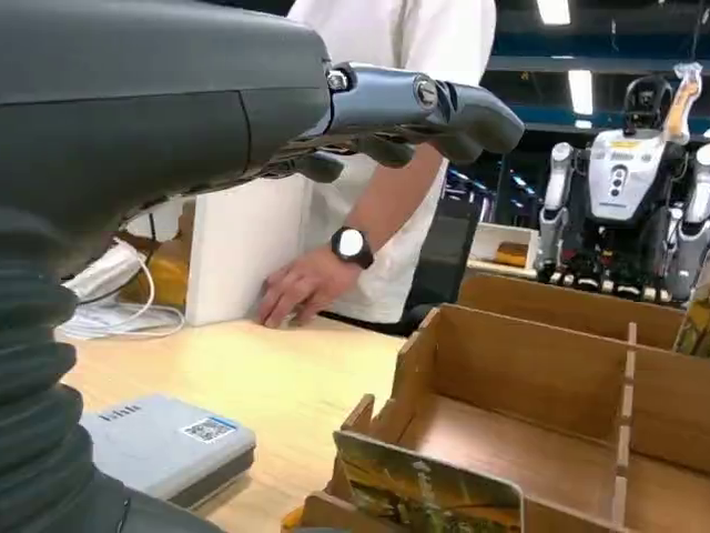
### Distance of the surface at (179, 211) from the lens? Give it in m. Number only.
0.878

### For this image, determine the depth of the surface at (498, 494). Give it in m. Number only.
0.113

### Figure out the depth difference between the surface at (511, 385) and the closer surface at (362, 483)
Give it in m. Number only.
0.106

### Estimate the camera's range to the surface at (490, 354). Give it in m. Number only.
0.249

